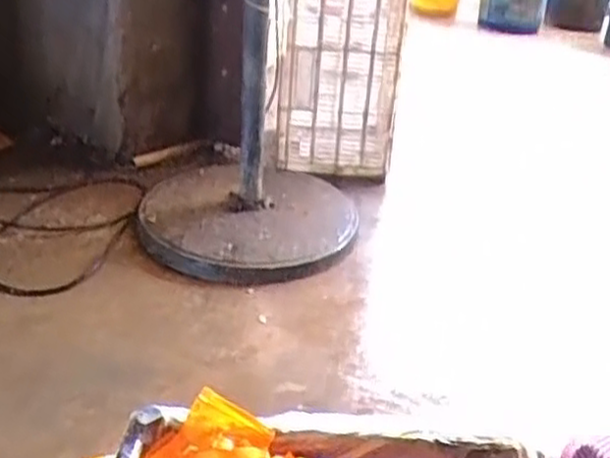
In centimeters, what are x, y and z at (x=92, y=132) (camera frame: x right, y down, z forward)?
(-51.3, -23.4, 186.7)

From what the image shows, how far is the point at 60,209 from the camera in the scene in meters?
1.599

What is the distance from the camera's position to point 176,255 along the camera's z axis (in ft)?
4.562

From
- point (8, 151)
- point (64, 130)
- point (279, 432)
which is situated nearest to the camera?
point (279, 432)

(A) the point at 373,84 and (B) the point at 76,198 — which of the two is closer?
(B) the point at 76,198

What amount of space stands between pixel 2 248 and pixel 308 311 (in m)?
0.623

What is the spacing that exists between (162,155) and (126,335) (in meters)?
0.639

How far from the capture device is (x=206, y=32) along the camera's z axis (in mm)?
1852

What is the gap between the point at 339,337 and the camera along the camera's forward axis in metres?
1.238

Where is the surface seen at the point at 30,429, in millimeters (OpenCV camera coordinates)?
(-367, 268, 1038)

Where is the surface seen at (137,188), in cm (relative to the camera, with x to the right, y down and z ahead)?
(-38.1, -9.3, 174.8)

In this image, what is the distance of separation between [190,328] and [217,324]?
46 millimetres

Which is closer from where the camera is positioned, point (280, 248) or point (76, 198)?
point (280, 248)

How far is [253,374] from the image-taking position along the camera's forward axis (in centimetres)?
116.6

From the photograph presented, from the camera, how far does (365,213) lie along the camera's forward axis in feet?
5.686

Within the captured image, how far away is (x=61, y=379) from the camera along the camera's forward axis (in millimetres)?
1111

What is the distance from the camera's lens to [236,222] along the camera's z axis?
57.44 inches

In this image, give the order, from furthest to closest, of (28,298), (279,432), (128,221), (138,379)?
(128,221), (28,298), (138,379), (279,432)

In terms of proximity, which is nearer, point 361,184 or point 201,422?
point 201,422

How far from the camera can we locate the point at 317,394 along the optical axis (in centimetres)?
113.5

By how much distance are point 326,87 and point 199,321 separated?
935mm

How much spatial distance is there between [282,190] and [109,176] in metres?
0.409

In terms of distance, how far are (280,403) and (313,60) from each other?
98.7 centimetres
